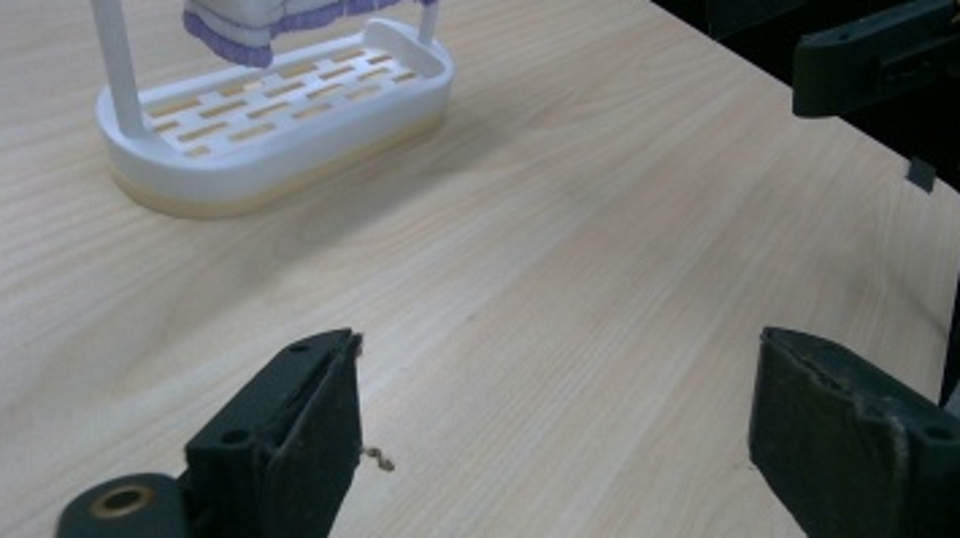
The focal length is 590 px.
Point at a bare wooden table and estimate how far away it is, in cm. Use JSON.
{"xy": [574, 252], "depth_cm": 27.5}
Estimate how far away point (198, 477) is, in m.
0.06
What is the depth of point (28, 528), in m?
0.15
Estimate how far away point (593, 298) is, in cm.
26.0
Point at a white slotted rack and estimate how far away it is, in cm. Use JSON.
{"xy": [274, 112], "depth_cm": 25.4}
